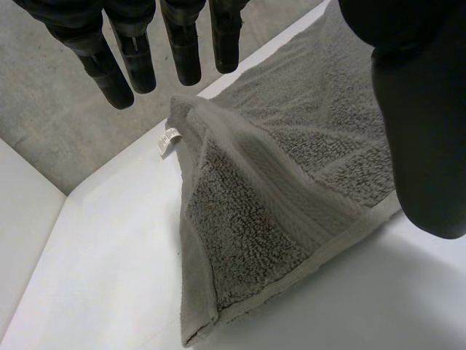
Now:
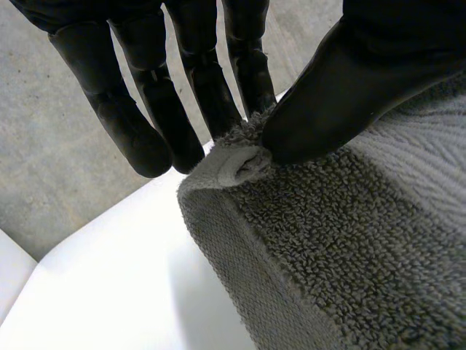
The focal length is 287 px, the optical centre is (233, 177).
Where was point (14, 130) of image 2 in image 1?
[40, 95]
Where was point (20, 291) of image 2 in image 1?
[59, 211]
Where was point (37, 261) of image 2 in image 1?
[66, 195]
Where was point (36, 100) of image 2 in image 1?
[54, 71]
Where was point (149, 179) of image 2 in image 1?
[146, 131]
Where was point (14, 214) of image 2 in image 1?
[45, 161]
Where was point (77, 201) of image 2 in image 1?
[92, 150]
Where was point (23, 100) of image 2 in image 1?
[44, 71]
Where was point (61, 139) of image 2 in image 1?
[76, 101]
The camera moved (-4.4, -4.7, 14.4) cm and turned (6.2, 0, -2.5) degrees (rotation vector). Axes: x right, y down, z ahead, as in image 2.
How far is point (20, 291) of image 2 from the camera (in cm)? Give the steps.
Match in image 1: (59, 211)
Lens distortion: small
Corrected for the turn = (59, 211) rotated by (-6.2, 0, 2.5) degrees = (54, 235)
Shift in y = 235 - 291 = -56 px
Pixels from centre = 235 - 177 = 58 px
Depth = (focal length * move down - pixels from centre * move ahead) / shift = (287 * (-4.7) - 58 * 14.4) / (-56) = (-1348.9 - 835.2) / (-56) = -2184.1 / (-56) = 39.0 cm
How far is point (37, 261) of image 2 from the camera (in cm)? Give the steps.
Match in image 1: (66, 195)
Lens distortion: small
Corrected for the turn = (66, 195) rotated by (-6.2, 0, 2.5) degrees = (63, 219)
Shift in y = 219 - 261 = -42 px
Pixels from centre = 219 - 177 = 42 px
Depth = (focal length * move down - pixels from centre * move ahead) / shift = (287 * (-4.7) - 42 * 14.4) / (-42) = (-1348.9 - 604.8) / (-42) = -1953.7 / (-42) = 46.5 cm
